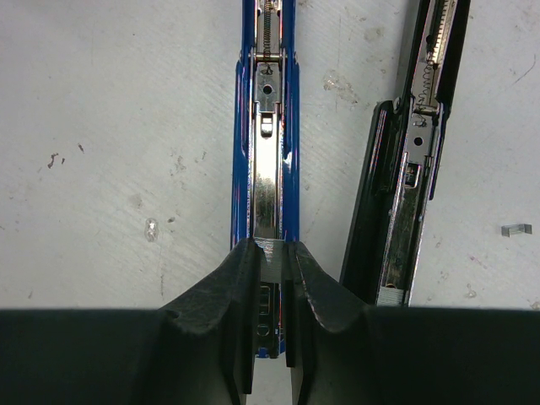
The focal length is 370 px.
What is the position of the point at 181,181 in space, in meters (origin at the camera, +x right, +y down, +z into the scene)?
(-0.046, -0.011, 0.192)

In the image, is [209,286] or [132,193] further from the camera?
[132,193]

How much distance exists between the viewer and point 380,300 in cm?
16.6

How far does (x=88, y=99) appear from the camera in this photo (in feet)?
0.624

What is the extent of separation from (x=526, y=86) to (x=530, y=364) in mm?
209

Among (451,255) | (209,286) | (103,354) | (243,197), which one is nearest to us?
(103,354)

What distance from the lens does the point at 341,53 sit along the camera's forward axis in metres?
0.188

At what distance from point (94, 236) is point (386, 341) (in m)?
0.191

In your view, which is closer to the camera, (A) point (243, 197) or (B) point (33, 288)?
(A) point (243, 197)

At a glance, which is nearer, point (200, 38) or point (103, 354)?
point (103, 354)

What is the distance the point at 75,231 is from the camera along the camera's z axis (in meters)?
0.193

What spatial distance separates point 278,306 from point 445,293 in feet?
0.316

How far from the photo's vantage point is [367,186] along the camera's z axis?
0.185 meters

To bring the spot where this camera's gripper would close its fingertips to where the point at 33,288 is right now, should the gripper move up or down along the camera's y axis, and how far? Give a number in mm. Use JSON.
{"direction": "down", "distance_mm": 27}

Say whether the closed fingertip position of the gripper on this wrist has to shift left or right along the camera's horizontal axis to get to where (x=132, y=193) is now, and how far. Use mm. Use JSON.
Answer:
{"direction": "left", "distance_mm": 72}

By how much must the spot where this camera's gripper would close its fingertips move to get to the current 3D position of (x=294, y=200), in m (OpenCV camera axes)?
(0.012, -0.019, 0.032)

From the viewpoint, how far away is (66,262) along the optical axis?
7.64 inches

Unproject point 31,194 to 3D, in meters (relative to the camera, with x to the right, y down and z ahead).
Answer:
(-0.125, -0.004, 0.193)

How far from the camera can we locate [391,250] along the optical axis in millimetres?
165

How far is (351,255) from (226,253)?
0.065 m

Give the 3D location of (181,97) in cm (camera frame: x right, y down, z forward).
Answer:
(-4.5, -5.4, 19.0)

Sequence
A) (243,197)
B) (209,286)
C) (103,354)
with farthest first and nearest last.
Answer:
(243,197) → (209,286) → (103,354)

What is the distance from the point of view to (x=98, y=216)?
7.60 inches

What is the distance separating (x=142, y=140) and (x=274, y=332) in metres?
0.117

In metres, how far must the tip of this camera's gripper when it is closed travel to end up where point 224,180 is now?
0.057

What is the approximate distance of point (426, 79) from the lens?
6.44 inches
